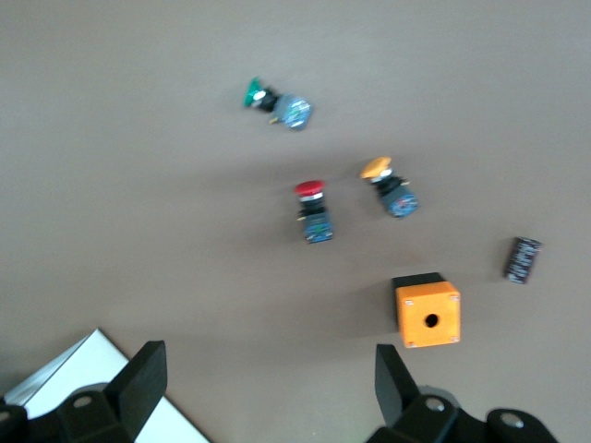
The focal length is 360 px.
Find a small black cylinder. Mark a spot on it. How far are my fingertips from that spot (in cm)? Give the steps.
Where the fingertips would meet: at (274, 352), depth ~ 16.4 cm
Small black cylinder: at (524, 258), depth ~ 49.3 cm
Forward = object depth - fingertip depth = 49.3 - 16.4 = 32.9 cm
Right of the fingertips ~ 32.5 cm
Down from the fingertips ~ -1.0 cm
Straight-line distance = sqrt(forward**2 + right**2 + down**2) = sqrt(32.9**2 + 32.5**2 + (-1.0)**2) = 46.3 cm
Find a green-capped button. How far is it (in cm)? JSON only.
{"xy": [277, 102], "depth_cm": 42.9}
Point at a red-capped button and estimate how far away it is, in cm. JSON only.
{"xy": [312, 209], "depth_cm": 47.1}
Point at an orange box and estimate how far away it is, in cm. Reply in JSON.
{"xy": [428, 314], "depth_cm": 47.2}
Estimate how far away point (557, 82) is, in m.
0.444
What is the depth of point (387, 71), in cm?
44.1
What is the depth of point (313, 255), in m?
0.512
